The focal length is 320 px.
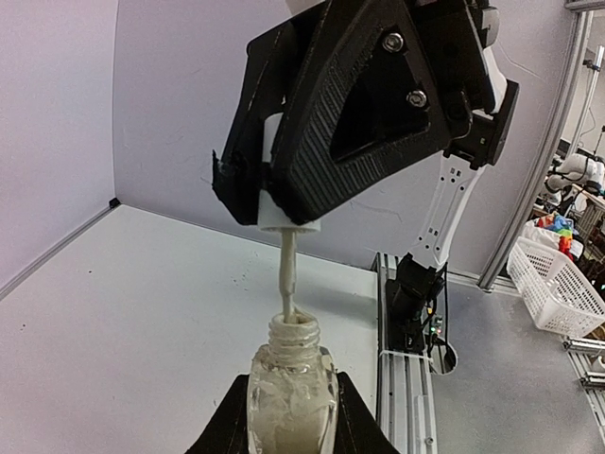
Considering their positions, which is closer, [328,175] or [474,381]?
[328,175]

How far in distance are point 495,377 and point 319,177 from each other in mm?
637

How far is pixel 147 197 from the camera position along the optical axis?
0.824 meters

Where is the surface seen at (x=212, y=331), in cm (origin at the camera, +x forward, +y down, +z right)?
(51.3, 18.7, -13.9)

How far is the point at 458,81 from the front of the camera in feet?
0.347

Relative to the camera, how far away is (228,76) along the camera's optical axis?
64.4 cm

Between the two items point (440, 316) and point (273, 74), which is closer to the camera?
point (273, 74)

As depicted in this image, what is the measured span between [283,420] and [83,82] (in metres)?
0.802

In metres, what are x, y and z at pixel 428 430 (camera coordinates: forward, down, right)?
(0.380, 0.311, 0.199)

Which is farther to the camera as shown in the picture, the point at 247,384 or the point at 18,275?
the point at 18,275

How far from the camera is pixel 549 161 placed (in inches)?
22.37

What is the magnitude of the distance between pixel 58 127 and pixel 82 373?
50.9 cm

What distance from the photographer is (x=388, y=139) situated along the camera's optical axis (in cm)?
9.5

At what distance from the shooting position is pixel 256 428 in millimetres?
63

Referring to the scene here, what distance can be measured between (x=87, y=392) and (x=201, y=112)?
607 millimetres

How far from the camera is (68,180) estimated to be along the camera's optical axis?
0.632m

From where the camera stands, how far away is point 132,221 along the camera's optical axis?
75.2 centimetres
